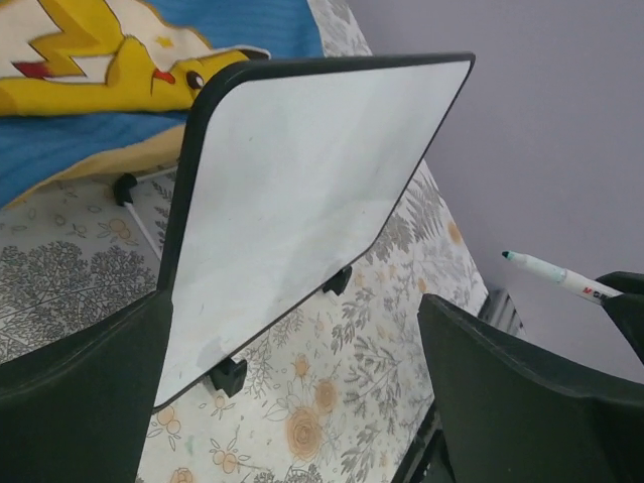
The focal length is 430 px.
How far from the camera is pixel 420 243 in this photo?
0.633 meters

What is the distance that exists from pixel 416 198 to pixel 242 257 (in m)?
0.490

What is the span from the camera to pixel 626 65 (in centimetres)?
61.5

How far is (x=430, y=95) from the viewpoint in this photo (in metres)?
0.321

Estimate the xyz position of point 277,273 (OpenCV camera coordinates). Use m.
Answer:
(-0.029, 0.021, 0.285)

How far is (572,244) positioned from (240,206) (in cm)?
70.0

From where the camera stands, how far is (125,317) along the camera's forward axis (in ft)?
0.366

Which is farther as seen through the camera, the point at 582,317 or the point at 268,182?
the point at 582,317

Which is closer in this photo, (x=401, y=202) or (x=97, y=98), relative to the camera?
(x=97, y=98)

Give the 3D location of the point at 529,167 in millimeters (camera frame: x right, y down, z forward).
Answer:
(338, -120, 720)

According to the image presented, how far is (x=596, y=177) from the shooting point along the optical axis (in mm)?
680

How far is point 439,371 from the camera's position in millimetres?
127

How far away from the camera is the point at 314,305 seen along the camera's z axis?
0.423m

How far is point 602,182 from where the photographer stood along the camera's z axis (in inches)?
26.66

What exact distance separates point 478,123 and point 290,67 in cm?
65.0

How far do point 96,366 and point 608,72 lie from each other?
75.0 cm

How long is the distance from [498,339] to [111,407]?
3.59 inches

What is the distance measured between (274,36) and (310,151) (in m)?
0.314

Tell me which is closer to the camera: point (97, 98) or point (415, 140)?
point (97, 98)

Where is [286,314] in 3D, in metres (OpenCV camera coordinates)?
(-0.029, 0.060, 0.356)

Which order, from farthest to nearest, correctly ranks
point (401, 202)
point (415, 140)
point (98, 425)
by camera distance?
point (401, 202) → point (415, 140) → point (98, 425)

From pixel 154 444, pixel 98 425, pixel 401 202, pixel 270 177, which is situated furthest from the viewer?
pixel 401 202

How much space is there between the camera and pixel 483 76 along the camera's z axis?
0.708 metres
